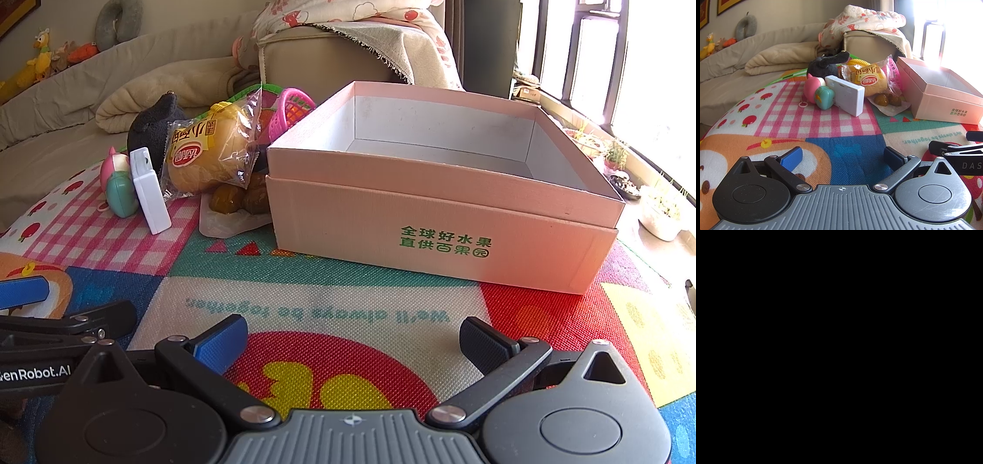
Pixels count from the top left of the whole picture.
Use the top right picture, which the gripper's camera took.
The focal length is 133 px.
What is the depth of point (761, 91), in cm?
29.3
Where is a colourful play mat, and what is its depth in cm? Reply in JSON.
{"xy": [788, 113], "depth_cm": 21.9}
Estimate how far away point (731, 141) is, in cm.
15.6
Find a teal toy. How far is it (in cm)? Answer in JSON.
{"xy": [823, 98], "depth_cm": 20.8}
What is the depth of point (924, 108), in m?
0.196
